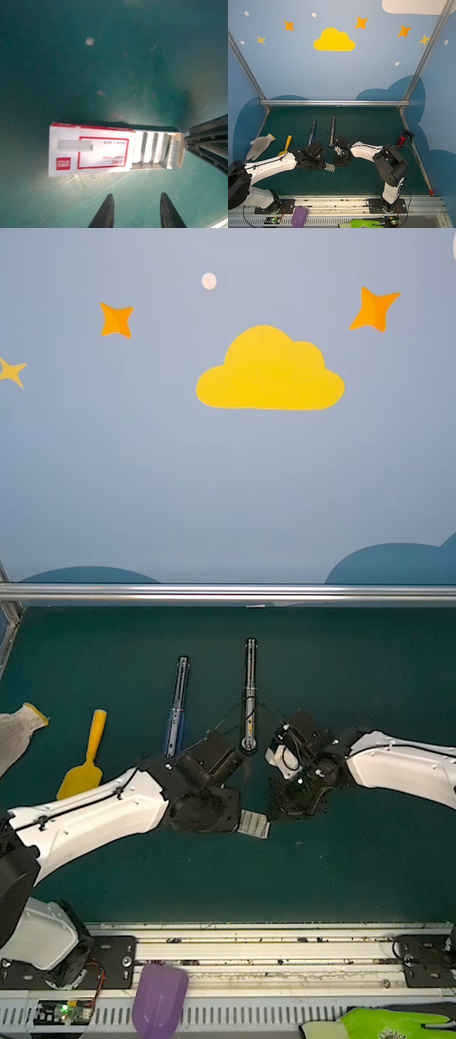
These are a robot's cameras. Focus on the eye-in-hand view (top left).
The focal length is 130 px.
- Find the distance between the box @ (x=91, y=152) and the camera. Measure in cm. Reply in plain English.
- The distance from the camera to the box @ (x=91, y=152) is 11.2 centimeters.
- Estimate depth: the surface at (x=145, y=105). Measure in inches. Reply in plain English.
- The surface at (x=145, y=105) is at a depth of 5.0 inches.
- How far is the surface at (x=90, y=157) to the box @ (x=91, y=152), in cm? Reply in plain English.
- The box @ (x=91, y=152) lies at a distance from the surface at (x=90, y=157) of about 0.5 centimeters.
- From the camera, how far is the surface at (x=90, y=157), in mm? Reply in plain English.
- The surface at (x=90, y=157) is at a depth of 112 millimeters.
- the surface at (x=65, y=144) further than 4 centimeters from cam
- Yes
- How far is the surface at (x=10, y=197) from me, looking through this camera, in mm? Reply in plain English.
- Relative to the camera, the surface at (x=10, y=197) sits at a depth of 123 millimeters.
